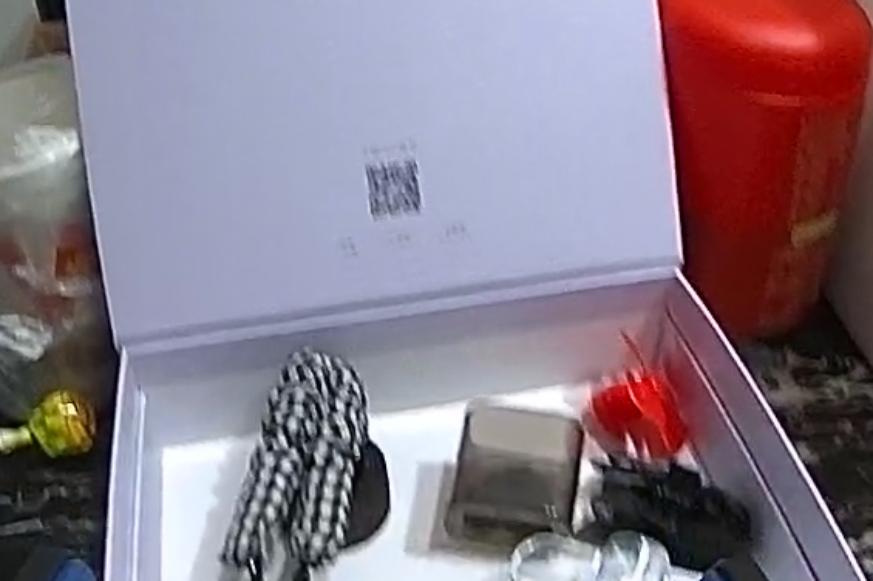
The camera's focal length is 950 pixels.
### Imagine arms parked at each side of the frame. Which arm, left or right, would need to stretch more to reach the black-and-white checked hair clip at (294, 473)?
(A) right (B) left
(A)

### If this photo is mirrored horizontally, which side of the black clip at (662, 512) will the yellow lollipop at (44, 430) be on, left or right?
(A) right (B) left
(A)

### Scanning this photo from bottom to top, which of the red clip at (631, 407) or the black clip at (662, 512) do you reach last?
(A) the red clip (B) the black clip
(A)

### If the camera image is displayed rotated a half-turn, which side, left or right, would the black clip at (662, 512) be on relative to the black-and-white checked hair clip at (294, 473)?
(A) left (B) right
(A)

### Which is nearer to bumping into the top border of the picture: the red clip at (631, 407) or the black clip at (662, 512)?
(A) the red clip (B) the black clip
(A)

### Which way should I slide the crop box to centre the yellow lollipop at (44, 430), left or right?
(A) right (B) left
(B)

